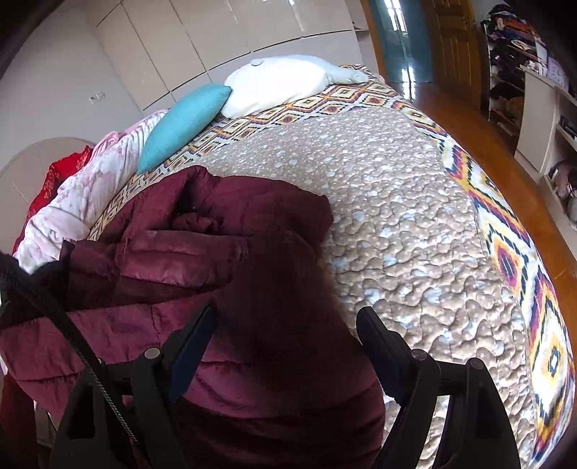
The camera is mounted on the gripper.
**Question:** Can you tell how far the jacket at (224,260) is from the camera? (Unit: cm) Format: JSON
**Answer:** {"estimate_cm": 17.2}

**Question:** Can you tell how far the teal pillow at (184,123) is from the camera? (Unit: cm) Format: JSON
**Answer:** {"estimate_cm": 60.7}

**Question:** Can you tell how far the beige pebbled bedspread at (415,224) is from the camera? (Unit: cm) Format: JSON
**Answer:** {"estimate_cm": 20.5}

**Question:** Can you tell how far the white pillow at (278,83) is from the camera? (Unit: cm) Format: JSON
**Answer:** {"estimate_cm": 56.2}

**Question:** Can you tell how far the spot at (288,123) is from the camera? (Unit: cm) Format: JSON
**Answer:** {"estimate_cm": 49.4}

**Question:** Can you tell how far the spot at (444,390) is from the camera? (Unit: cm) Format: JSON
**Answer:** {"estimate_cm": 5.2}

